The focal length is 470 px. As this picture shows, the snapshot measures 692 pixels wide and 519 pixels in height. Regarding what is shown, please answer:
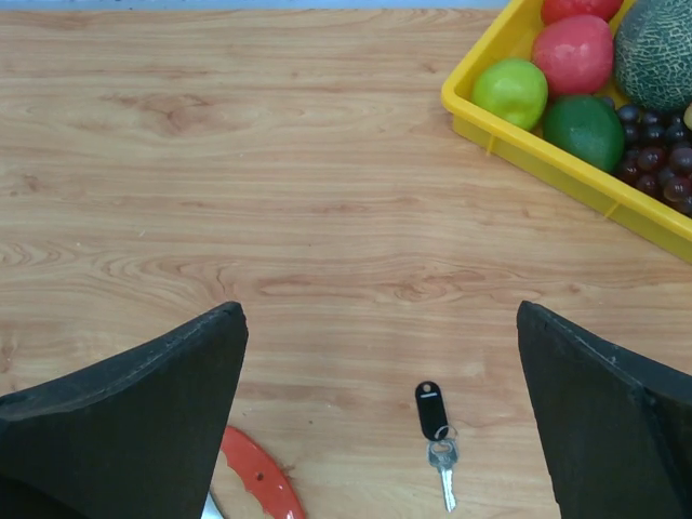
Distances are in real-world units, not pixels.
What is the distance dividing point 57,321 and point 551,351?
46.8cm

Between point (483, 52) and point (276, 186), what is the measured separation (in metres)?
0.239

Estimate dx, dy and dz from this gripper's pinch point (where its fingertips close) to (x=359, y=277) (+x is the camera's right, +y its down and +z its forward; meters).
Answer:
(0.007, -0.001, 0.281)

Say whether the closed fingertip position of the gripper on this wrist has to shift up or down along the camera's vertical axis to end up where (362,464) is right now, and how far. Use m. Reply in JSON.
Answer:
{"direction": "down", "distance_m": 0.149}

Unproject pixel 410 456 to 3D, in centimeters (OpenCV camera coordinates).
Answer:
(5.3, 16.0, 37.4)

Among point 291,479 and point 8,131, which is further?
point 8,131

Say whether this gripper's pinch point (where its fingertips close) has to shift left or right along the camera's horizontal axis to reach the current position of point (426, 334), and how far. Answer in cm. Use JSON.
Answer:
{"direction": "right", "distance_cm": 6.5}

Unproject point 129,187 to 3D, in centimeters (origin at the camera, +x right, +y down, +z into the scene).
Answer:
(-22.3, -7.4, 49.6)

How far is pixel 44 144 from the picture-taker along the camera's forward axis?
20.81 inches

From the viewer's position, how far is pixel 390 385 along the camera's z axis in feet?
1.294

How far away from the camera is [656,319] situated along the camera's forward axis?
1.256 ft

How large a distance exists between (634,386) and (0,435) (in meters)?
0.093

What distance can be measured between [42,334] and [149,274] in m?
0.109

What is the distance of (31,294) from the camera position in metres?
0.467

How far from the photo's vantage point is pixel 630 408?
0.077 metres

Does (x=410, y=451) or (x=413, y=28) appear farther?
(x=413, y=28)

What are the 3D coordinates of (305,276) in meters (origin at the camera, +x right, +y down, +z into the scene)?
(-0.037, 0.016, 0.438)

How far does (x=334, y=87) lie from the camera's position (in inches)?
20.02

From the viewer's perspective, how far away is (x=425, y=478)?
0.367 m

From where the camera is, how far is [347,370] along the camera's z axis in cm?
40.4

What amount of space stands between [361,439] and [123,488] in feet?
1.057

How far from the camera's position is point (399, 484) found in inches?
14.47

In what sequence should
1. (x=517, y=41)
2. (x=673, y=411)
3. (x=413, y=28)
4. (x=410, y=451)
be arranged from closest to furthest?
1. (x=673, y=411)
2. (x=410, y=451)
3. (x=517, y=41)
4. (x=413, y=28)

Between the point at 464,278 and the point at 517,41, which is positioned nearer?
the point at 464,278

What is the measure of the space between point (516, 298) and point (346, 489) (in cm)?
21.5

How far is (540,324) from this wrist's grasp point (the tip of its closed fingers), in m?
0.054

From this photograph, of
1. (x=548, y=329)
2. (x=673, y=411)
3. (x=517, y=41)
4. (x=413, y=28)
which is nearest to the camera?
(x=673, y=411)
